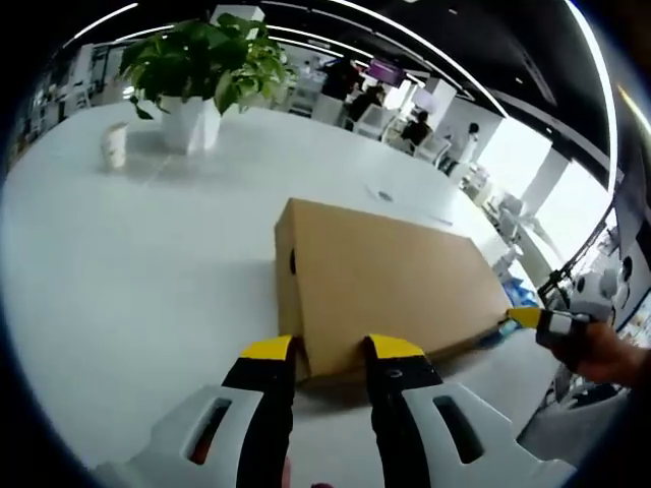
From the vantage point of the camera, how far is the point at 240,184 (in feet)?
1.107

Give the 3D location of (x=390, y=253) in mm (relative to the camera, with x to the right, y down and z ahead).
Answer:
(48, 9, 178)

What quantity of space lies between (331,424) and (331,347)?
0.359ft

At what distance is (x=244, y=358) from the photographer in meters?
0.081

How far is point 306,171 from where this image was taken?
0.455 m

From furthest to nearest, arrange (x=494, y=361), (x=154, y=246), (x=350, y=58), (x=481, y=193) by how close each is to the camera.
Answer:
(x=481, y=193)
(x=350, y=58)
(x=494, y=361)
(x=154, y=246)

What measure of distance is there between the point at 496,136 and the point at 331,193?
576.7 centimetres

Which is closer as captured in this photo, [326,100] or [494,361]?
[494,361]

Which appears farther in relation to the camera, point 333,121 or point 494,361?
point 333,121

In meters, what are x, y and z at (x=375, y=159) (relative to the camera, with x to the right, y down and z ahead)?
(0.154, -0.300, 0.722)

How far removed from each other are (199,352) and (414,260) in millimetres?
213

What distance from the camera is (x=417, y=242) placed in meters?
0.206

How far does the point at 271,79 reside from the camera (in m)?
0.354

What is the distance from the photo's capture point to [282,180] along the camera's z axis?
393 millimetres

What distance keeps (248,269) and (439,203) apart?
638 millimetres

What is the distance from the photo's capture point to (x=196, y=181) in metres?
0.302

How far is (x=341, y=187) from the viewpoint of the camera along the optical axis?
455 mm

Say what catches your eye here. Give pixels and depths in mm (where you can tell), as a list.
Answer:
- cardboard shoe box (381, 281): 155 mm
- white table (122, 264)
- potted plant (193, 76)
